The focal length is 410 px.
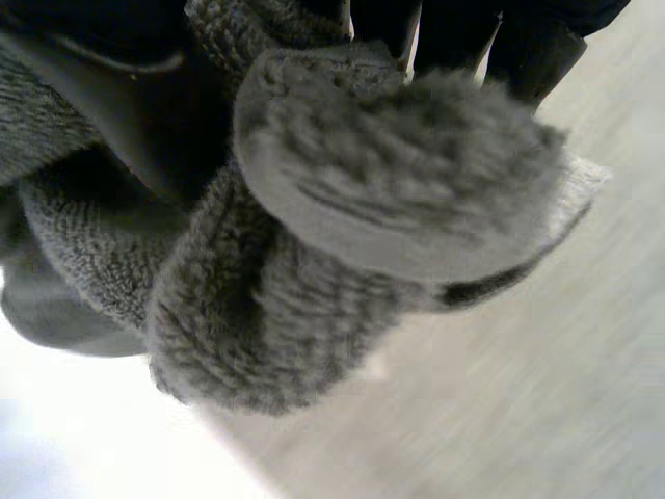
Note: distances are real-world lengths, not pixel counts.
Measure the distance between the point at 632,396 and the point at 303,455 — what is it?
17.44 inches

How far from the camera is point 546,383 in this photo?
1.757ft

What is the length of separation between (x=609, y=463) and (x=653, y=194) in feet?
1.147

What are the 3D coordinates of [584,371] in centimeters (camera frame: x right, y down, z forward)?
(33.2, 16.3, 52.7)

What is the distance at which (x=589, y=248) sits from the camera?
21.57 inches

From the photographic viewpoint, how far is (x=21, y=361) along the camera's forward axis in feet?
1.722

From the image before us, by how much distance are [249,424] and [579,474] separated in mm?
451

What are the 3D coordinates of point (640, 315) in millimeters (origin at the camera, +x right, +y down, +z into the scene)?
(401, 89, 522)

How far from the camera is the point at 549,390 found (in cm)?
53.3

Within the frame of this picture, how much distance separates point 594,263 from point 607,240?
0.116ft

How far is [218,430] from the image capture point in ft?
2.084

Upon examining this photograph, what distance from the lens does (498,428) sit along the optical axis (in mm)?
540

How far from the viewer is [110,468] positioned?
0.477 meters

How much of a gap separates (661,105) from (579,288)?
275 millimetres

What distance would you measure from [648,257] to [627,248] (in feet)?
0.087

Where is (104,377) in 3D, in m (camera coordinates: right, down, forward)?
(-0.335, 0.197, 0.607)

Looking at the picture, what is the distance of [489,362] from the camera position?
1.824ft

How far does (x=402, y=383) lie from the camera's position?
580 mm
